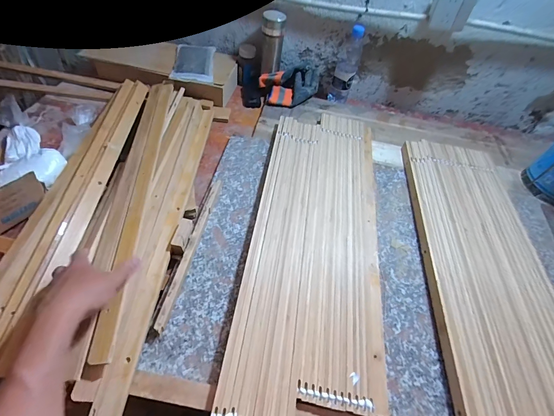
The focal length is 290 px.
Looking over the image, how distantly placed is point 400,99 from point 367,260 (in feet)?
2.076

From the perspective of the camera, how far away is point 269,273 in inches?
19.73

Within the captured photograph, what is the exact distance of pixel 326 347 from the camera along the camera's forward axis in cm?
45.0

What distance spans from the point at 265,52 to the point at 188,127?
330 millimetres

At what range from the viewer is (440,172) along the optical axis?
0.718 meters

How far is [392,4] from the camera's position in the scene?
753mm

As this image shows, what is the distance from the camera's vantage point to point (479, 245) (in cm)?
59.8

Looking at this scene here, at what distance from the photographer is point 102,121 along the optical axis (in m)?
0.699

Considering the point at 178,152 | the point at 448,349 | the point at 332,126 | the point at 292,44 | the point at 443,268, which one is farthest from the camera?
the point at 292,44

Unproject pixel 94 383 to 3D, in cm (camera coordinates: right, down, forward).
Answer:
(-24.7, 23.7, 39.0)

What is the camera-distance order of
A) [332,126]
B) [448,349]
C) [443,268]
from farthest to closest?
1. [332,126]
2. [443,268]
3. [448,349]

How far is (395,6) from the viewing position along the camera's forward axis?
75.5 cm

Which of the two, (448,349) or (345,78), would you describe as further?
(345,78)

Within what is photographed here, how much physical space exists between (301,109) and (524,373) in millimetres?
762

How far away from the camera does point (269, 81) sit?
87.1 centimetres

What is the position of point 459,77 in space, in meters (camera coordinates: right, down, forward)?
(0.551, -0.392, 0.871)

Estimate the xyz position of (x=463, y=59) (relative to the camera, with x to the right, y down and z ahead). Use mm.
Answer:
(531, -422, 820)

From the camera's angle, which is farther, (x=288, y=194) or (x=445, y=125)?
(x=445, y=125)

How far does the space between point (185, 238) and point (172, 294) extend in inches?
4.02

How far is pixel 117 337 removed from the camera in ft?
1.367

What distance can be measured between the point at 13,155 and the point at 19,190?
0.167 metres

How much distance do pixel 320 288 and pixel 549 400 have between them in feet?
1.217

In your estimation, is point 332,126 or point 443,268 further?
point 332,126
